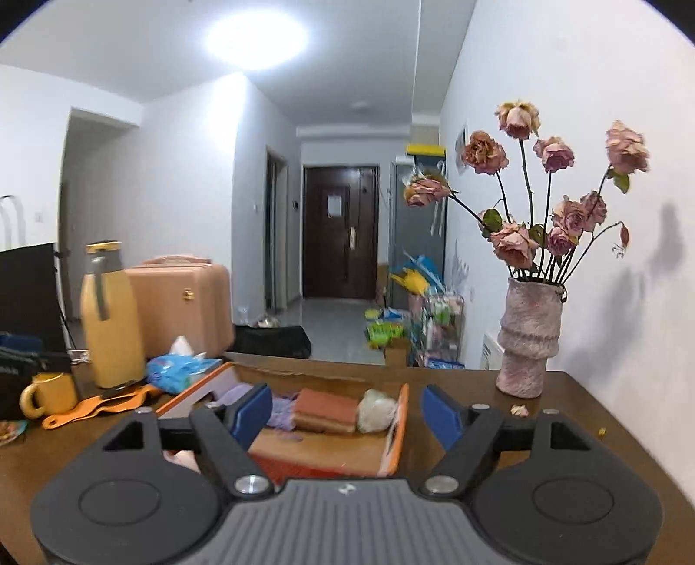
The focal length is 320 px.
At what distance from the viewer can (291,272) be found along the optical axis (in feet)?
15.226

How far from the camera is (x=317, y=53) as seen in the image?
2.164m

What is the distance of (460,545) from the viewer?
38 millimetres

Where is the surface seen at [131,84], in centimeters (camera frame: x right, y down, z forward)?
(-219.2, -232.1, 206.1)

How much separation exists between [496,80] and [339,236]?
12.454 feet

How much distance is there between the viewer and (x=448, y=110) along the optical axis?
2.507m

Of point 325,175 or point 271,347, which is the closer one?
point 271,347

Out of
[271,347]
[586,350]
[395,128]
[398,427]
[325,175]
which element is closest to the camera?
[398,427]

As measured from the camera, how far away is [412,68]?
2367 mm

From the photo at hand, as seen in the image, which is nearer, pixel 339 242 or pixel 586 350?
pixel 586 350

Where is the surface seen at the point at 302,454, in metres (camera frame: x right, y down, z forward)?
(-0.066, 0.202, 0.431)

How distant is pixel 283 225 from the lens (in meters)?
4.241

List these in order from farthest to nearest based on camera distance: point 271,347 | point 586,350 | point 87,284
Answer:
point 271,347 → point 586,350 → point 87,284

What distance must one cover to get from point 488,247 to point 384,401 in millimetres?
1382

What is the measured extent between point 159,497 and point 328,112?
177.70 inches

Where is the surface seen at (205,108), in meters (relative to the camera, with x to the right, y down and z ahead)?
(-1.436, -2.060, 2.523)

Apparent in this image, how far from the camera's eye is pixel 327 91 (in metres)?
2.992

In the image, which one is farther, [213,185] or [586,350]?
[213,185]

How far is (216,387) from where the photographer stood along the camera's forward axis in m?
0.522

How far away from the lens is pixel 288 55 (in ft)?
7.158

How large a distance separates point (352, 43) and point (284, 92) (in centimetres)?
127.2

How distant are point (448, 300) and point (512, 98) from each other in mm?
1355

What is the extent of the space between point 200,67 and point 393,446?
3.368 meters
